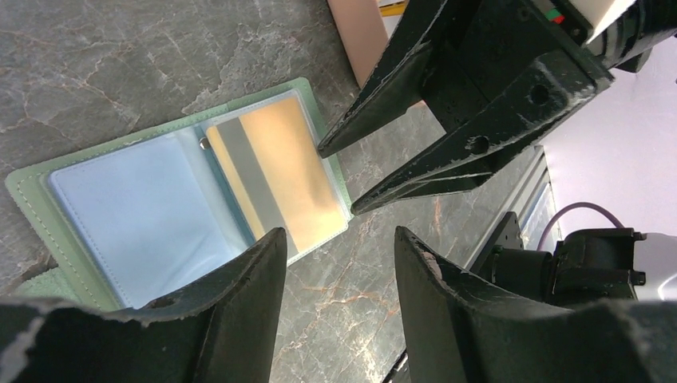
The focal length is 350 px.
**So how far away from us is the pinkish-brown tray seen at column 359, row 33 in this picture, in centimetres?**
24.0 cm

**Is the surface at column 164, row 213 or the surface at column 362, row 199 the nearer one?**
the surface at column 164, row 213

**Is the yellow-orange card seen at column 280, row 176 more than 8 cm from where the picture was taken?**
yep

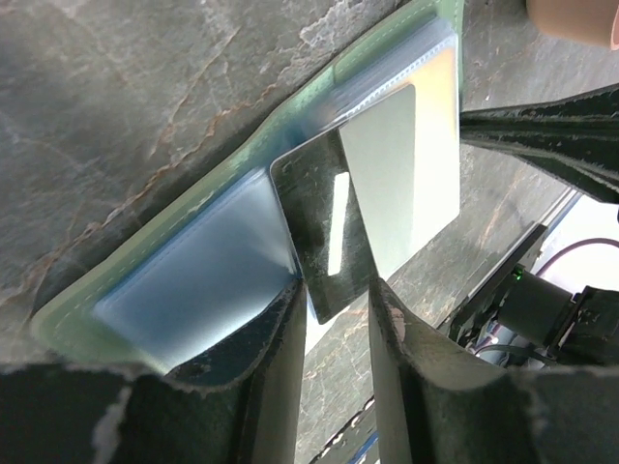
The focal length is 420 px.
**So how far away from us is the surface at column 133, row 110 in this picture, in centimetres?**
9.1 cm

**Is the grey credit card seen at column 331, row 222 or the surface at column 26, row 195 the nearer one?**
the surface at column 26, row 195

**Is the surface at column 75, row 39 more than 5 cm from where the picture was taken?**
yep

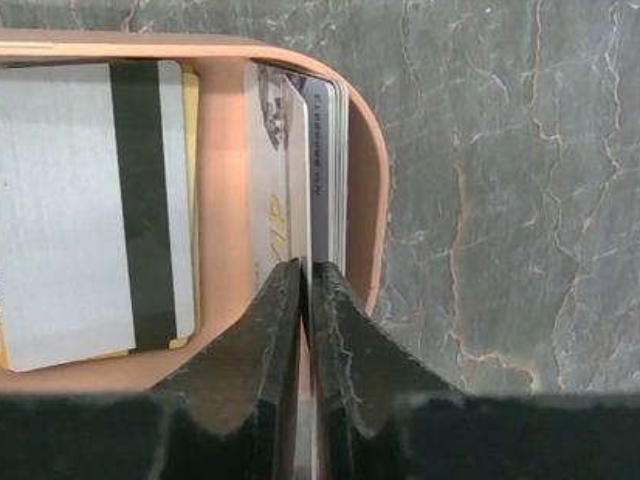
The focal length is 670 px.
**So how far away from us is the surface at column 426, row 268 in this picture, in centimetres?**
24.8 cm

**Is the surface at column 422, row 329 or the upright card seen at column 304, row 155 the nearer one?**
the upright card seen at column 304, row 155

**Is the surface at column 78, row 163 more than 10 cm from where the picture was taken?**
yep

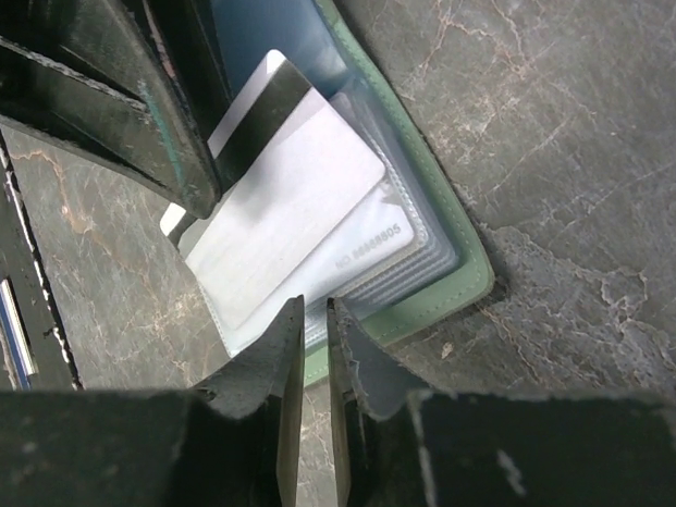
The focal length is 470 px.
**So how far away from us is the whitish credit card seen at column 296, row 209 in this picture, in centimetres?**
15.3 cm

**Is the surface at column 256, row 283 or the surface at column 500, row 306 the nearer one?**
the surface at column 500, row 306

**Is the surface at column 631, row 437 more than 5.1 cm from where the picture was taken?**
nope

